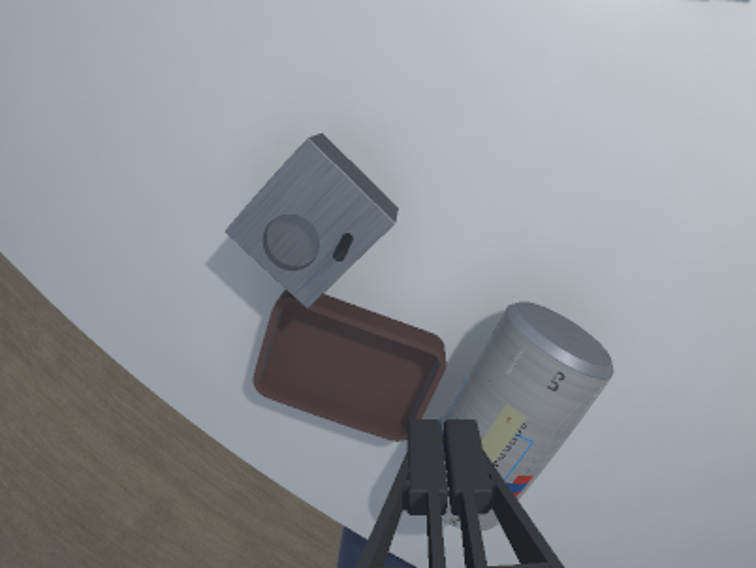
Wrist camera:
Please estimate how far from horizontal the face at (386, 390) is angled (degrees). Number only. 0
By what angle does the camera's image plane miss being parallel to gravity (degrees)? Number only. 69
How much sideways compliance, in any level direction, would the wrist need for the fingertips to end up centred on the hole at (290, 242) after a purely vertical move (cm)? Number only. 6.7
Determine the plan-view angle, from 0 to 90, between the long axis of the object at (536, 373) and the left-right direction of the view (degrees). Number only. 66
